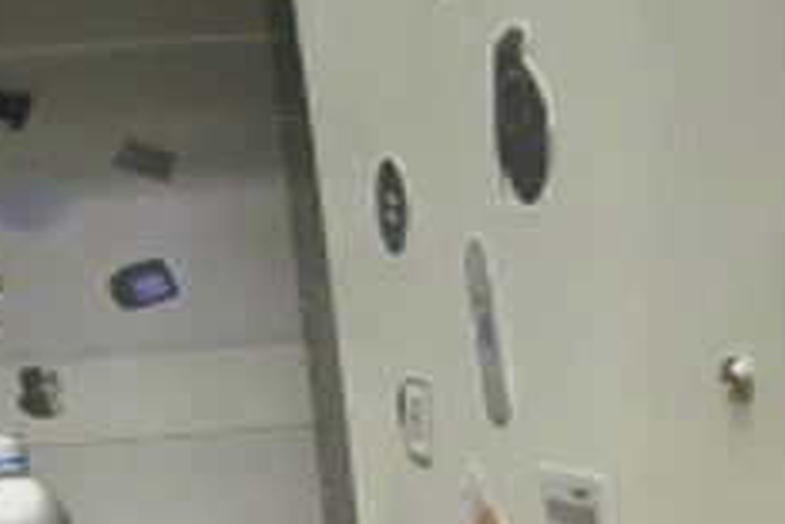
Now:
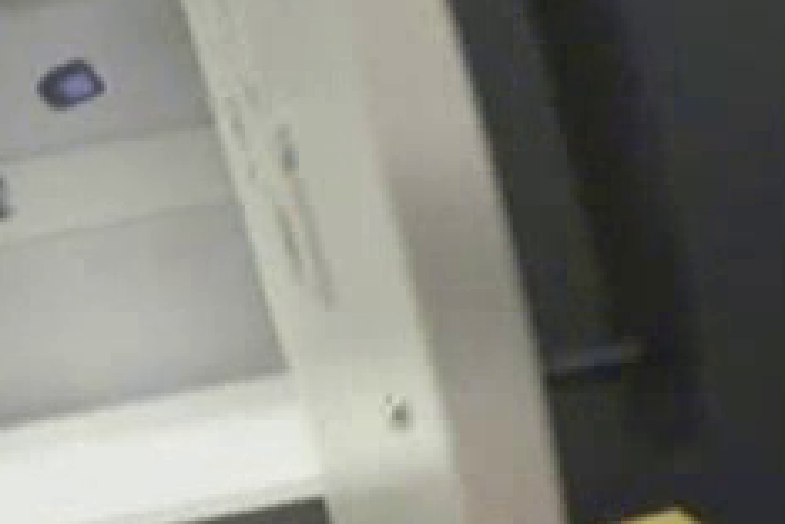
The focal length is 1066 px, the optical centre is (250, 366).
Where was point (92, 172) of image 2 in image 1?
[150, 380]
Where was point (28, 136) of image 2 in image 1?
[91, 332]
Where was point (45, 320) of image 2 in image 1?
out of view
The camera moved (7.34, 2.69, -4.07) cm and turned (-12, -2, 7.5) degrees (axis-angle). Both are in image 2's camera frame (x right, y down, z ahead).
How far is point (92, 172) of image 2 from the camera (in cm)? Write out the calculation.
Same point in image 1: (150, 380)
Lens distortion: too large to triangulate
Depth ~ 88.5 cm
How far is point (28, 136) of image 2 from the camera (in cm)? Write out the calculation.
Same point in image 1: (91, 332)
Lens distortion: too large to triangulate
Depth ~ 87.2 cm
